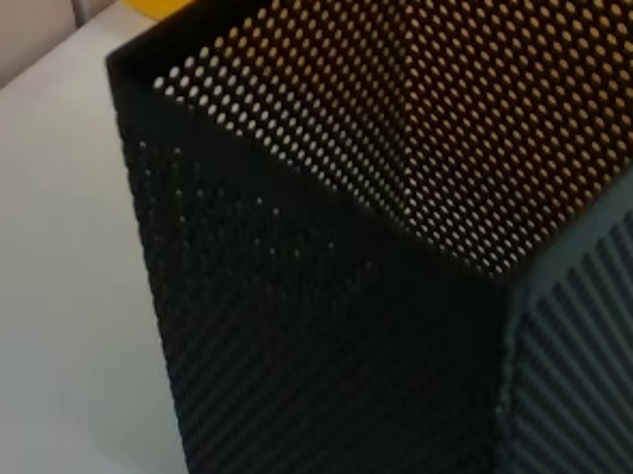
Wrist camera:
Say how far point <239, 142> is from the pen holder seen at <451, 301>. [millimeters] Straight line: 35 millimeters.
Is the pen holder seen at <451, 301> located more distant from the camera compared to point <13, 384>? nope
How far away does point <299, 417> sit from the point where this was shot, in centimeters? Roughly 20.6 centimeters.
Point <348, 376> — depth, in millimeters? Point <348, 376> sits about 188 millimeters away.
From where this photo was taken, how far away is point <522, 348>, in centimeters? It's roughly 16.2 centimeters from the lens.
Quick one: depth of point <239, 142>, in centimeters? Roughly 17.1 centimeters.
